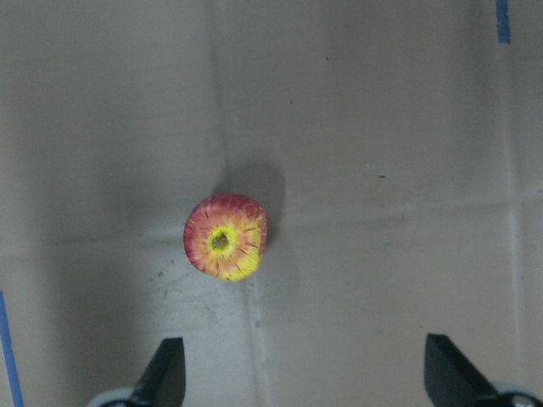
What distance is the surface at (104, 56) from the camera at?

Around 0.341 m.

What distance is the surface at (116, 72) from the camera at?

Around 0.342 m.

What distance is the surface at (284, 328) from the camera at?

Around 0.360 m.

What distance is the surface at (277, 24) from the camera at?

Around 0.336 m.

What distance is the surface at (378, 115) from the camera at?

Around 0.341 m.

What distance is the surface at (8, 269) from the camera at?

Around 0.355 m.

